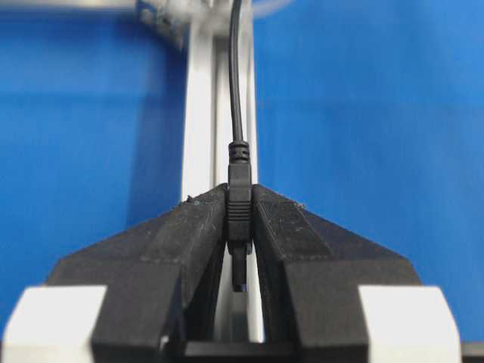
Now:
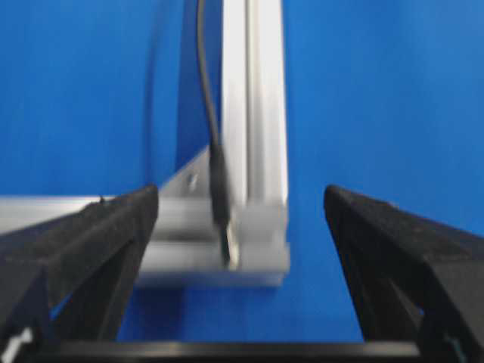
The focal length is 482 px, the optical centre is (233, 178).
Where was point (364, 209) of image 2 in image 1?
on the gripper
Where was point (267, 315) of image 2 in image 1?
out of view
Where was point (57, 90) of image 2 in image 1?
out of view
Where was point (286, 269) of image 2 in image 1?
out of view
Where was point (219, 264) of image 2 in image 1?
out of view
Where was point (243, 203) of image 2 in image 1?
out of view
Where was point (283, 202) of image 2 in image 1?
out of view
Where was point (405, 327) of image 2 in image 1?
on the gripper
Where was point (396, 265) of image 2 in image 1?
on the gripper
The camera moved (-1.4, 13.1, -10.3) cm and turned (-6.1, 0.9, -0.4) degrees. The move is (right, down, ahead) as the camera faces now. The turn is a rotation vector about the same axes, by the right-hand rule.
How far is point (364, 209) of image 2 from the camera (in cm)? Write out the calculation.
In image 1: it moves with the camera, so can't triangulate
Depth ≈ 12.1 cm
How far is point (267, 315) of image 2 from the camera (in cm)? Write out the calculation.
In image 1: out of view, so can't triangulate
Depth ≈ 21.6 cm
